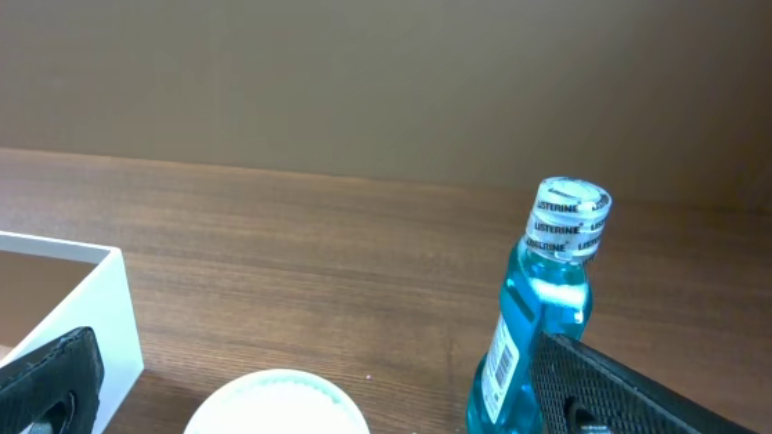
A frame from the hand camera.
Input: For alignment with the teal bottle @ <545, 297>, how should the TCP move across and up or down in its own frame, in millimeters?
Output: Right: 97 mm, then down: 57 mm.
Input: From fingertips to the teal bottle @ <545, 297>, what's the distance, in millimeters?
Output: 143 mm.
